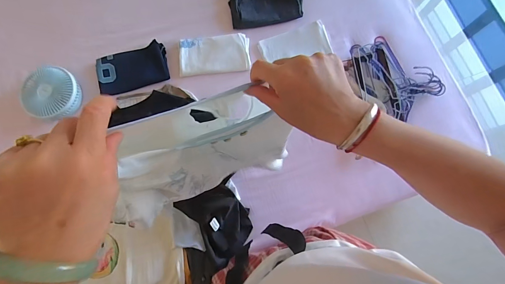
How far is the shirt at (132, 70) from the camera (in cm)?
95.8
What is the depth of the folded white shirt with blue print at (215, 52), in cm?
95.7
